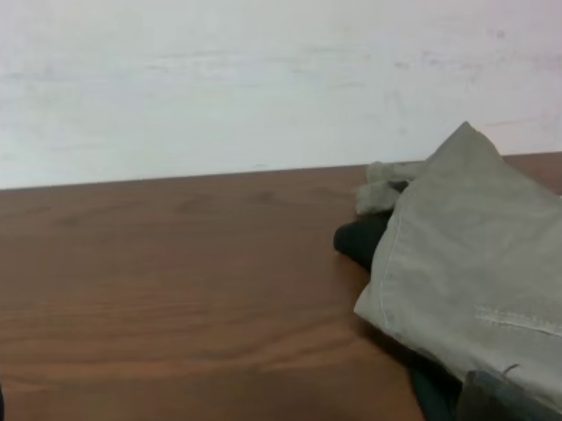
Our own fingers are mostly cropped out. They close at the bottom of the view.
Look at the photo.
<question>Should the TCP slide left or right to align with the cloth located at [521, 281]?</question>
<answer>Right.</answer>
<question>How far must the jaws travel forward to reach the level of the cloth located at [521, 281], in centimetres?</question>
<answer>18.0 centimetres.</answer>
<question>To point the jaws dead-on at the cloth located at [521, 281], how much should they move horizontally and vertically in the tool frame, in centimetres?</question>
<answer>Right by 18.2 centimetres and down by 7.5 centimetres.</answer>
